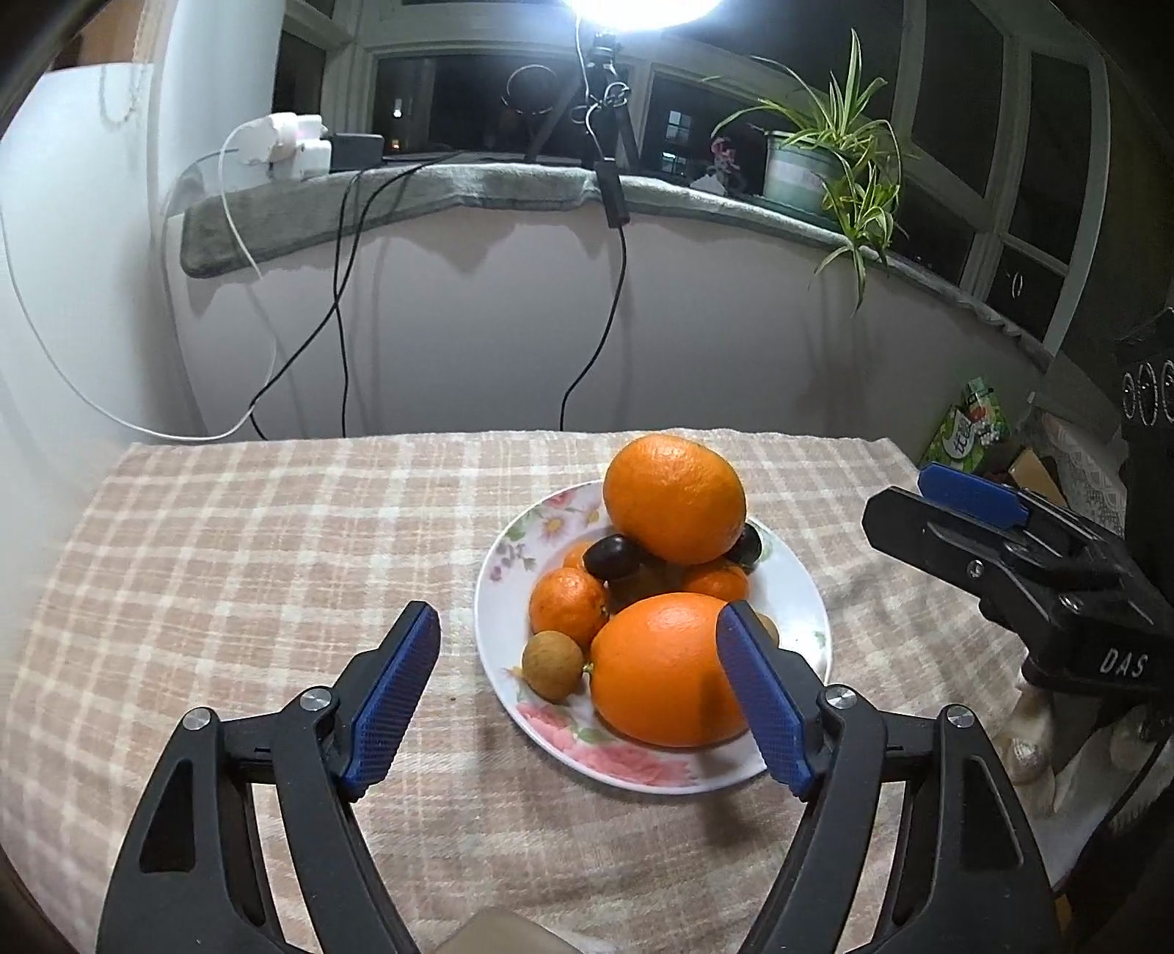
Is the large orange at (674, 494) small enough across to fit between gripper fingers set to 20 cm? True or false?
True.

How do I get the floral white plate at (572, 514) to the location of the large orange at (674, 494)? Answer in camera directions: left/right, up/down, forward/back. Use cm. Use signs: + is right and up and forward.
4.5, 1.2, -5.4

